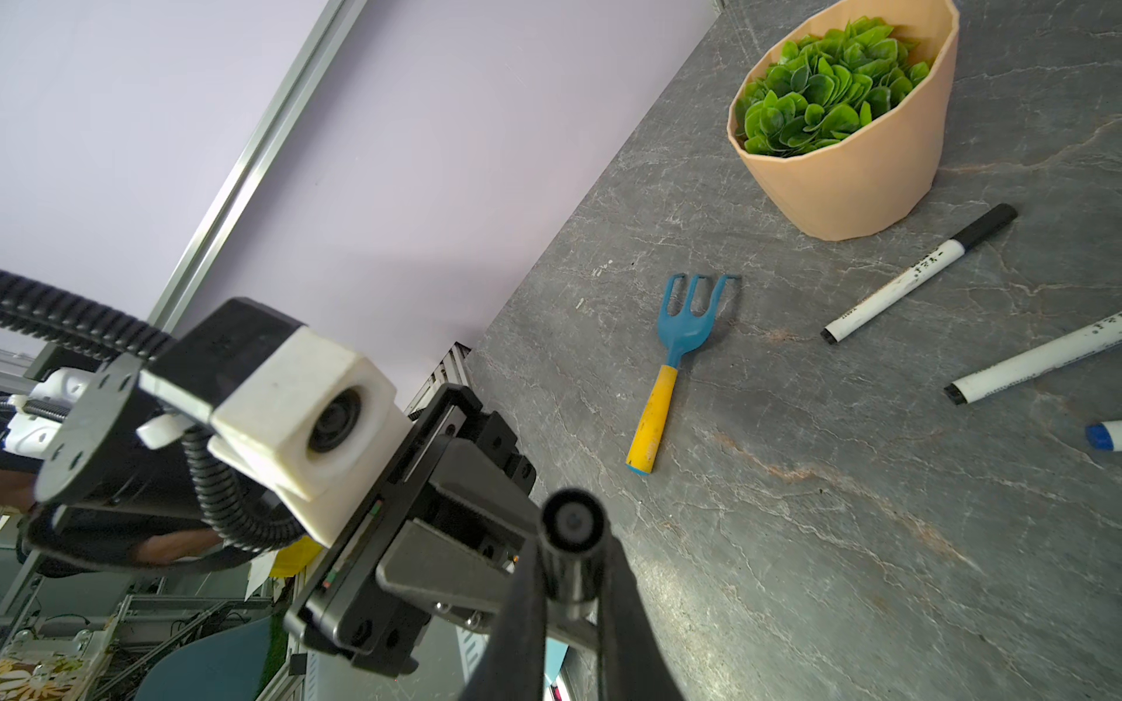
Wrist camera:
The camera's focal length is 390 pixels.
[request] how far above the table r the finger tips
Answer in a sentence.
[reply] To bring its tips level with the table, the hand must descend 266 millimeters.
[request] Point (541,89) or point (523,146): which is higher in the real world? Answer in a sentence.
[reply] The one that's higher is point (541,89).
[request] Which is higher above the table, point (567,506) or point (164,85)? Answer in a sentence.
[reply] The one that's higher is point (164,85).
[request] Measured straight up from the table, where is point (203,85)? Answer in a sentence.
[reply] Relative to the table, the height of point (203,85) is 449 millimeters.
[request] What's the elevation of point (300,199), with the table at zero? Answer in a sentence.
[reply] Relative to the table, the height of point (300,199) is 320 millimeters.
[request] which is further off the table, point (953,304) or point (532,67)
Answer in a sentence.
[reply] The one that's higher is point (532,67).
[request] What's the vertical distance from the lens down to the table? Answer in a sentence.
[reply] The lens's height over the table is 345 millimeters.
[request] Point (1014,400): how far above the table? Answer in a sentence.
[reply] Point (1014,400) is 0 millimeters above the table.
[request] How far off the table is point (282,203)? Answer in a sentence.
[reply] Relative to the table, the height of point (282,203) is 334 millimeters.
